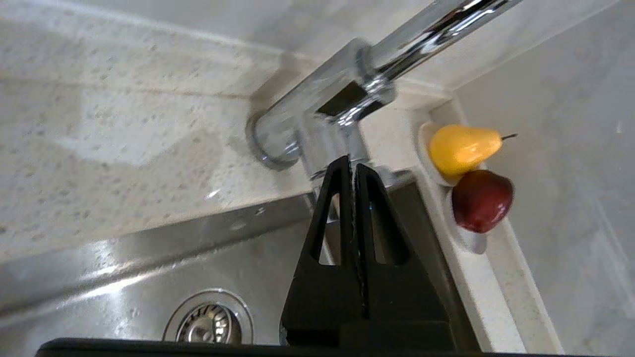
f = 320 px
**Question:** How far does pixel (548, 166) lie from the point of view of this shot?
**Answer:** 45.0 cm

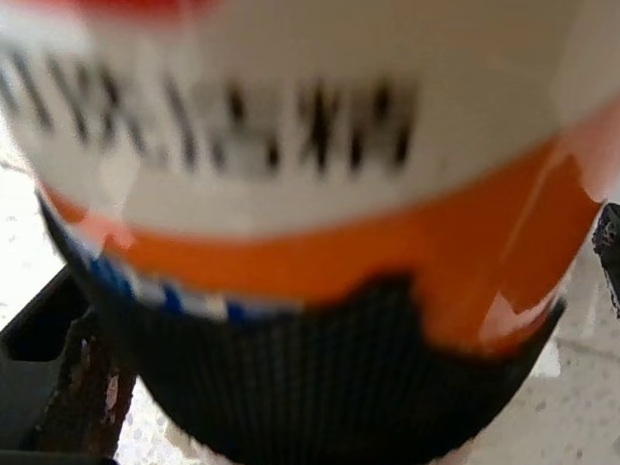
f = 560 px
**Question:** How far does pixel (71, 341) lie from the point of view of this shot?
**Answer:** 8.7 cm

